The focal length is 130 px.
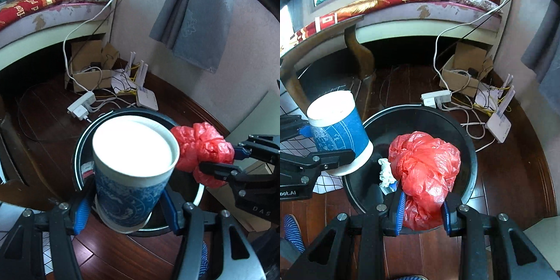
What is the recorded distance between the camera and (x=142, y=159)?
0.226 feet

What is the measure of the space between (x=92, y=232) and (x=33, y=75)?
0.904 metres

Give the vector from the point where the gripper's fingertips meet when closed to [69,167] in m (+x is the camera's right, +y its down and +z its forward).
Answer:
(-0.226, 0.054, 0.272)

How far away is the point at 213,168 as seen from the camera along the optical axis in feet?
0.427

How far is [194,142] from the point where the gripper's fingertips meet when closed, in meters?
0.090

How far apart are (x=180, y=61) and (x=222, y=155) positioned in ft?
2.070

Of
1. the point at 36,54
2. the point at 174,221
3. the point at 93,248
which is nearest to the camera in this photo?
the point at 174,221

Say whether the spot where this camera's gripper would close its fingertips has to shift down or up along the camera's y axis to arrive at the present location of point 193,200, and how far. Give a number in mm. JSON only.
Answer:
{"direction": "down", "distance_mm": 61}

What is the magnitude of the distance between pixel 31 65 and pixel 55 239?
891mm

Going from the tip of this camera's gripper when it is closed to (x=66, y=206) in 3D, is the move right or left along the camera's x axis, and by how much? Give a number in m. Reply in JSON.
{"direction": "left", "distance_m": 0.031}

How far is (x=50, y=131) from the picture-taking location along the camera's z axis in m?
0.451

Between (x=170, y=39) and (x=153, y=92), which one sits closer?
(x=170, y=39)

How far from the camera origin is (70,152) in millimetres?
431

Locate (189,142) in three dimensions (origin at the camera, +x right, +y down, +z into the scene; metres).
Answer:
(0.058, 0.003, 0.147)

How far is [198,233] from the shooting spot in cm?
5.1

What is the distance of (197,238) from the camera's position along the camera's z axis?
0.047 meters

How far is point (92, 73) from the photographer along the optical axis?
1.805 ft

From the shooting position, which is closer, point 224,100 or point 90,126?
point 90,126

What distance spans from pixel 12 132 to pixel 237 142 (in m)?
0.926

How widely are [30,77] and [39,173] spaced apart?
0.686 m

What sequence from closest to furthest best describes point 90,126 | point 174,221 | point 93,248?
point 174,221
point 90,126
point 93,248

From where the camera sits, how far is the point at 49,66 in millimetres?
597

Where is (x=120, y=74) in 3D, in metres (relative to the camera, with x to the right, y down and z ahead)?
(-0.108, -0.397, 0.712)

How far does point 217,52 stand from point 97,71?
53.2 cm

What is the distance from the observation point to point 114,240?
0.312 m

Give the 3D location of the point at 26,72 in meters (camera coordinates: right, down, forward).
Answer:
(-0.656, -0.425, 0.486)

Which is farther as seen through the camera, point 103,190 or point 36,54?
point 36,54
